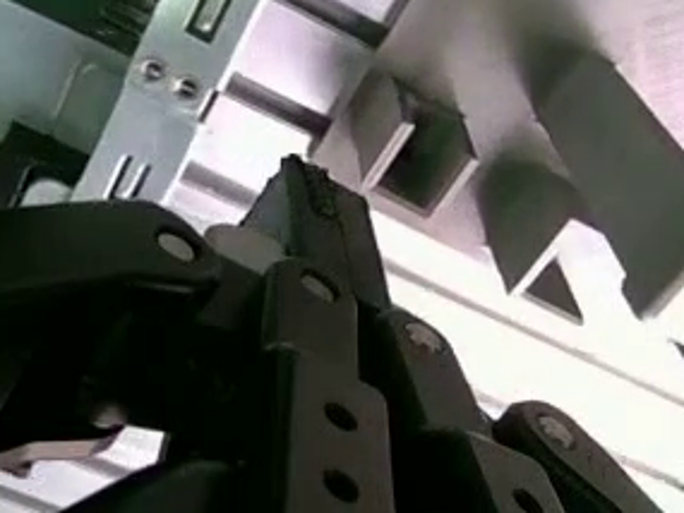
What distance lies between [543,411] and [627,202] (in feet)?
0.521

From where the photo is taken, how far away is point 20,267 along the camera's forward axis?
0.098 m

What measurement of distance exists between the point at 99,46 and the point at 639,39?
22.4 cm

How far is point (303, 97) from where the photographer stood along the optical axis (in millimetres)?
355

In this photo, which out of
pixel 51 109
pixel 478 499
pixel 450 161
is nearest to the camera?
pixel 478 499

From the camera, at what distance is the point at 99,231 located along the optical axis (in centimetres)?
11.1

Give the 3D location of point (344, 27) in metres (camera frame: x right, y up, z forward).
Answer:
(0.000, 0.082, 0.344)

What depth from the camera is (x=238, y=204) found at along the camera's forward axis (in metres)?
0.377

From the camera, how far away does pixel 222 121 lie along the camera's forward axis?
0.358m

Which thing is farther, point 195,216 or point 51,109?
point 195,216

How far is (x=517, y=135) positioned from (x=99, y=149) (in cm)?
21.4

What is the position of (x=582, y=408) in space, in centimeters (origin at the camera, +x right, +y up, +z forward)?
(10.6, -6.8, 43.8)

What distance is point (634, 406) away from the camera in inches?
17.28

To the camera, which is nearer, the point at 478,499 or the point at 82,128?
the point at 478,499

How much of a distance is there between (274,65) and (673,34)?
0.139 metres

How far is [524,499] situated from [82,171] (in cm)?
11.8

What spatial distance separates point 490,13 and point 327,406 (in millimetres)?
265

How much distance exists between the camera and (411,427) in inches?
4.40

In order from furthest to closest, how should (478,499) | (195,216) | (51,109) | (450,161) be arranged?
(195,216) > (450,161) > (51,109) > (478,499)

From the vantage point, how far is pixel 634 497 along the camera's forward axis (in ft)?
0.389

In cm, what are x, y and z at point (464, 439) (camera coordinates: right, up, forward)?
(1.3, -2.0, 10.5)

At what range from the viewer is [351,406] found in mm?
99
